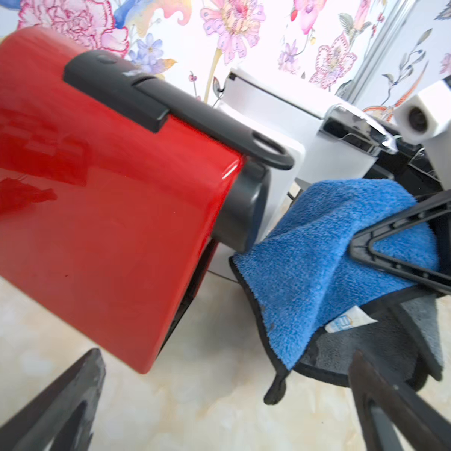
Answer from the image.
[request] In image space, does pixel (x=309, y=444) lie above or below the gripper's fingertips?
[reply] Below
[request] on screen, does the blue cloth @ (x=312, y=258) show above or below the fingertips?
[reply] Above
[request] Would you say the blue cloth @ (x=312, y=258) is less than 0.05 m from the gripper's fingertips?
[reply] No
